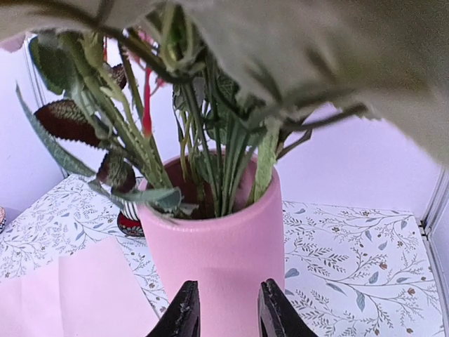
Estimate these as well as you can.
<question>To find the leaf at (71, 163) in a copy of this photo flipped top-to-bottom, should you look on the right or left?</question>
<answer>left</answer>
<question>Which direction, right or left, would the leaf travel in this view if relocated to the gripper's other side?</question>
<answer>right</answer>
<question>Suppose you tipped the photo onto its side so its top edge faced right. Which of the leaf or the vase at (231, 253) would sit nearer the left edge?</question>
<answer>the vase</answer>
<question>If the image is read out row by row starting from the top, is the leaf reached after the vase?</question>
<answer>no</answer>
